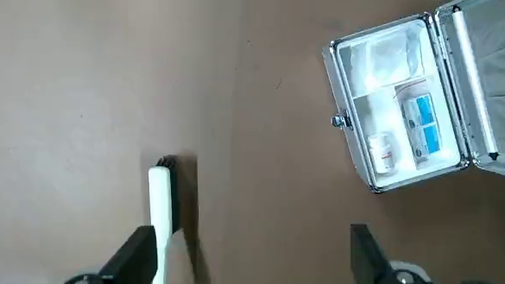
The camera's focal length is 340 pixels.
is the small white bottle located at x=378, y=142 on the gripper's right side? yes
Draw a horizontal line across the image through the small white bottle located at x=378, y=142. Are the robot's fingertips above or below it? below
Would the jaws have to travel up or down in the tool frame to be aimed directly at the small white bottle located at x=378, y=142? down
